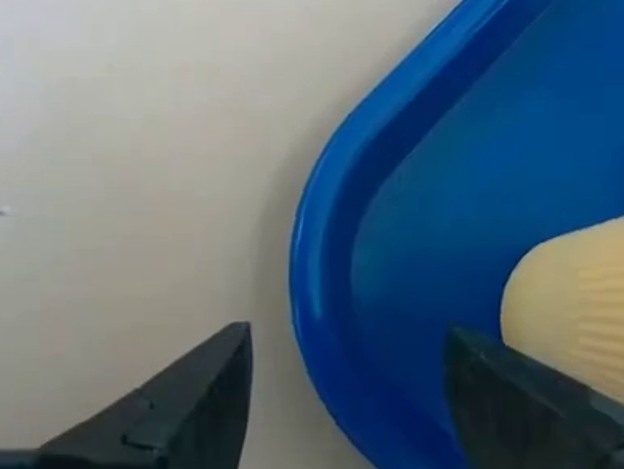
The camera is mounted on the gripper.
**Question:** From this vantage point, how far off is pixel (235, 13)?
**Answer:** About 0.186 metres

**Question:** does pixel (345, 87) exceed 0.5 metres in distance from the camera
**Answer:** No

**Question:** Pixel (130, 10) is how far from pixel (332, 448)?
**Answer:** About 0.163 metres

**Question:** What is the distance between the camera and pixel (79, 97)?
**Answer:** About 0.168 metres

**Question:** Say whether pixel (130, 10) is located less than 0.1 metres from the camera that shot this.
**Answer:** No

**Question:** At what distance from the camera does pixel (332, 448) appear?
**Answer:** About 0.174 metres

